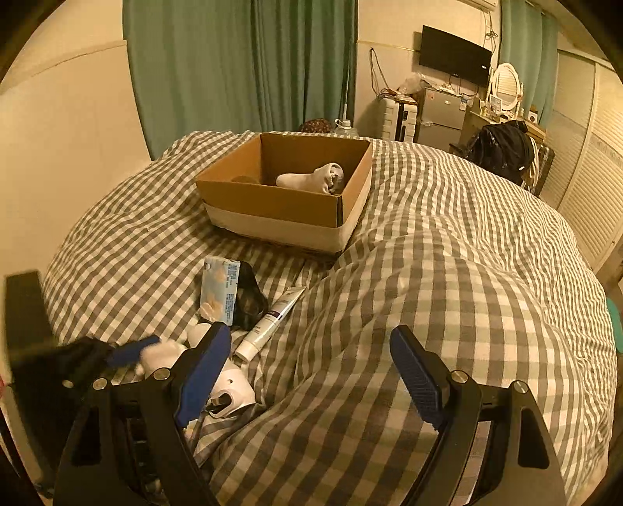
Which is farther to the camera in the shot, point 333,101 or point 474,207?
point 333,101

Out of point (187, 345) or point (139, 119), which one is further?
point (139, 119)

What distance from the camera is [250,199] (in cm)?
28.5

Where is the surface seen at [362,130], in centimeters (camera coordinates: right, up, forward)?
(50.2, 127.9, 205.4)

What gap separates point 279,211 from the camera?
11.11 inches

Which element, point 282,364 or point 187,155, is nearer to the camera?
point 282,364

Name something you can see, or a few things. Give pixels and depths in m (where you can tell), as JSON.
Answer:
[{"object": "white tube", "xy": [273, 319], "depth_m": 0.258}, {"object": "checked bedcover", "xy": [448, 296], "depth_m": 0.134}, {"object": "wall television", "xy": [454, 55]}, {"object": "black backpack", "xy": [502, 152], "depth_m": 0.932}, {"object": "cardboard box", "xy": [280, 210], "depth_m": 0.281}, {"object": "small fridge", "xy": [440, 113], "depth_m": 1.461}]

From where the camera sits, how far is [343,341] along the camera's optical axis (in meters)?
0.172

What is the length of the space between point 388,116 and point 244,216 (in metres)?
1.788

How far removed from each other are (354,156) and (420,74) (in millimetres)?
2108

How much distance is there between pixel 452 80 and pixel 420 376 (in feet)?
8.380

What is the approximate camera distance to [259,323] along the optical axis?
0.255 metres

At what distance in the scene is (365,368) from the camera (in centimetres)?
13.1

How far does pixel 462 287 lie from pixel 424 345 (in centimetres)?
5.1

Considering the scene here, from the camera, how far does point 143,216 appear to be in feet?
0.976

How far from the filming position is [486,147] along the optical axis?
3.376 ft

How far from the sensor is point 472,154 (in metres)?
1.095

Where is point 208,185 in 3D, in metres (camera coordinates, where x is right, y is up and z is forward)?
(-0.140, 0.106, 0.296)
